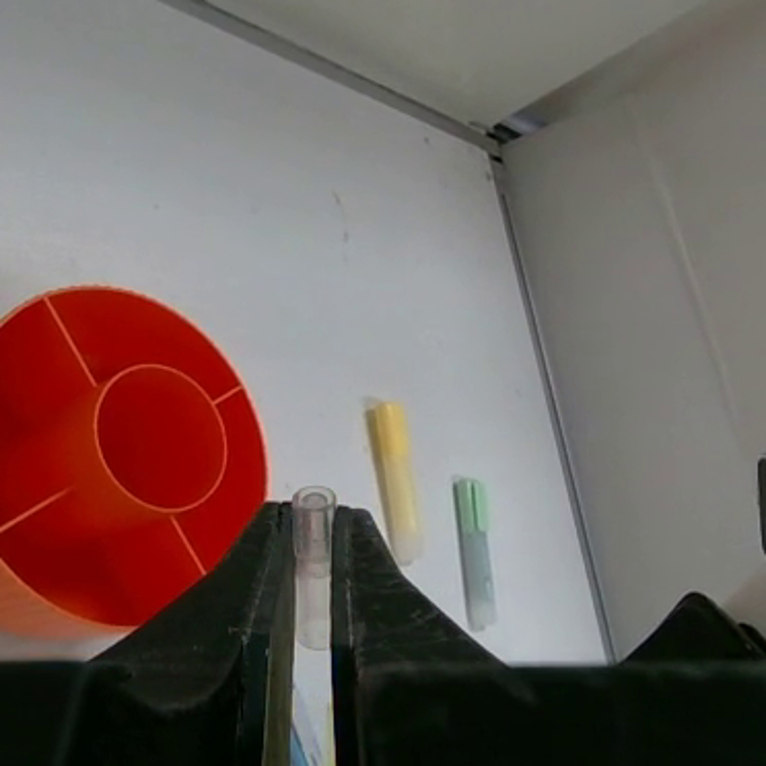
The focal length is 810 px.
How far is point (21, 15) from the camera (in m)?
0.47
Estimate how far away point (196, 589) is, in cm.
10.0
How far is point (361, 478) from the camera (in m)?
0.58
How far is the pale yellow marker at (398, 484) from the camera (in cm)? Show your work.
True size ≈ 11.8 cm
Edge pixels: (384, 402), (411, 560)
Size in pixels = sqrt((411 - 384)^2 + (560 - 402)^2) = 160 px
Distance = focal length * true size / size in pixels = 810 * 11.8 / 160 = 59.7 cm
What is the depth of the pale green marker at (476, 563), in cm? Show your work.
True size ≈ 12.0 cm
Edge pixels: (469, 479), (483, 629)
Size in pixels = sqrt((483 - 469)^2 + (629 - 479)^2) = 151 px
Distance = focal length * true size / size in pixels = 810 * 12.0 / 151 = 64.4 cm
